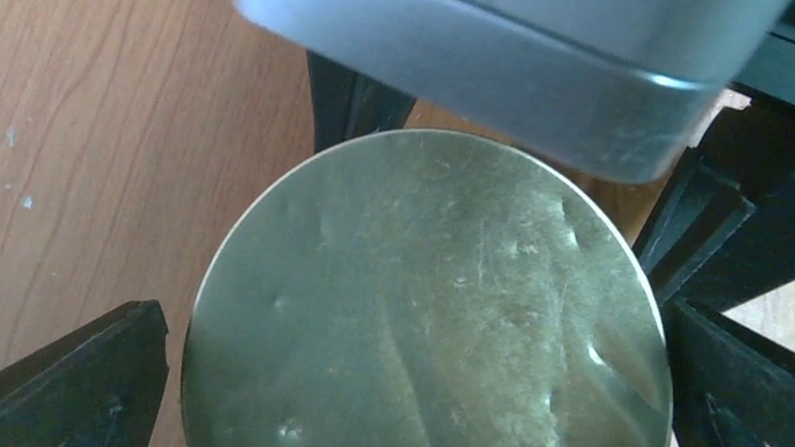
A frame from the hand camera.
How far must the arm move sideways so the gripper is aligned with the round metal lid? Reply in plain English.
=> Probably 0.2 cm to the right.
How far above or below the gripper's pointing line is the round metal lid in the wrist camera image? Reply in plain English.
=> Around 0.9 cm up, I think.
